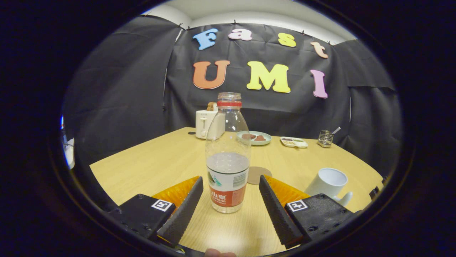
Query: Between the small white dish at (294, 142) and the wooden table at (153, 164), which is nearer the lens?
Result: The wooden table.
Query: Between the white toaster at (206, 124) and pixel (310, 169), which is nearer the lens?
Result: Pixel (310, 169).
Query: Between pixel (295, 166) and the small metal holder at (325, 138), which is nearer the lens?
Result: Pixel (295, 166).
Query: Between pixel (188, 193) and pixel (267, 166), which is nearer the lens?
Result: Pixel (188, 193).
Query: Between pixel (255, 129) and pixel (138, 149), which is nearer the lens?
Result: Pixel (138, 149).
